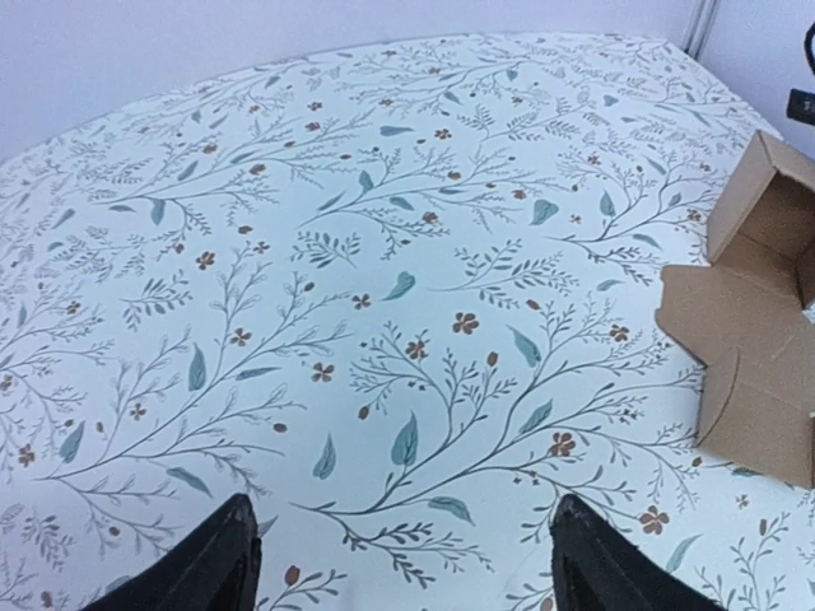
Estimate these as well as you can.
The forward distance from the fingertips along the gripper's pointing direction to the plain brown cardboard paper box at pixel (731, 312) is seven inches.
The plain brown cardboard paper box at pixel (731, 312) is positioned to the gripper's right.
